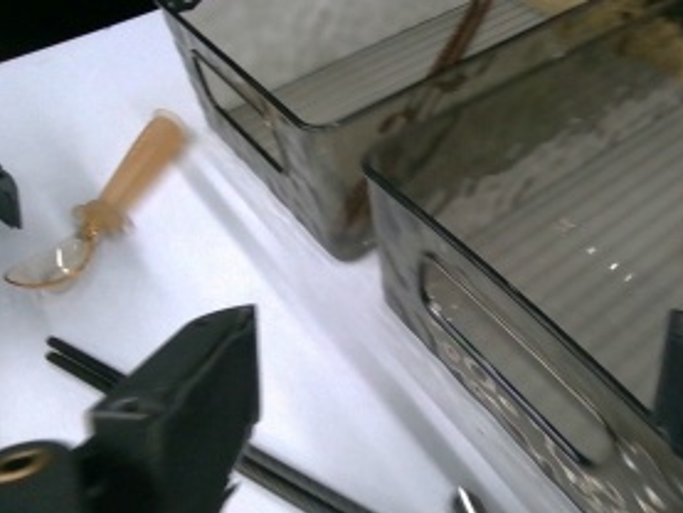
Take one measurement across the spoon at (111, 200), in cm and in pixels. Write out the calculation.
Actual size ≈ 11.9 cm
Endpoints: (29, 288), (181, 126)
Size in pixels = √((181 − 29)² + (288 − 126)²) = 222 px
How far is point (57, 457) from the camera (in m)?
0.060
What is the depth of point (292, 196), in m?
0.254
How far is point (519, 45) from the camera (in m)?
0.225
